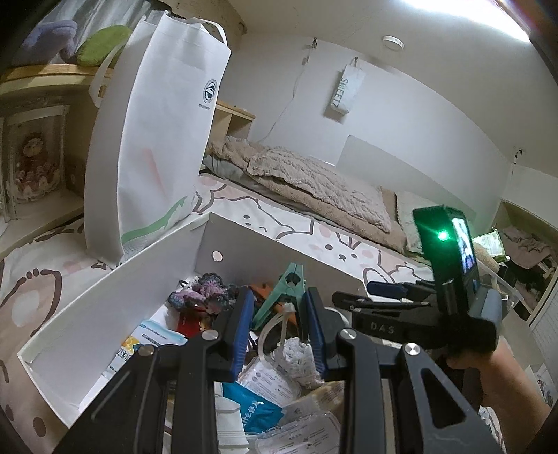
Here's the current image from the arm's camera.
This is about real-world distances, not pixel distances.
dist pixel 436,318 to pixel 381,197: 104 cm
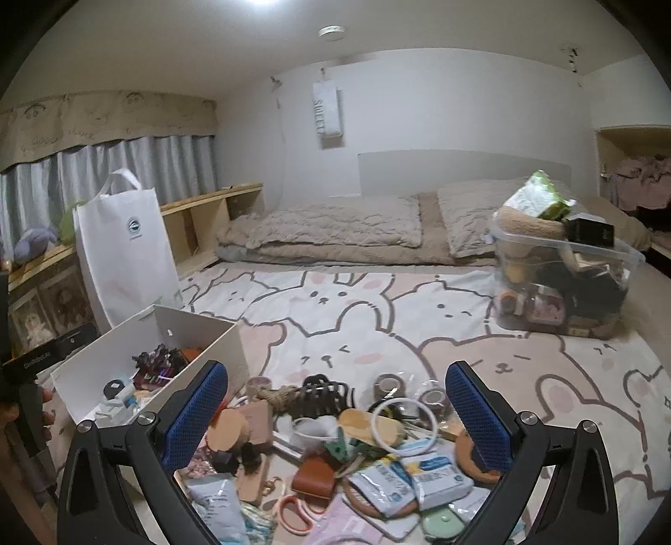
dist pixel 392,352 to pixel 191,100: 160 cm
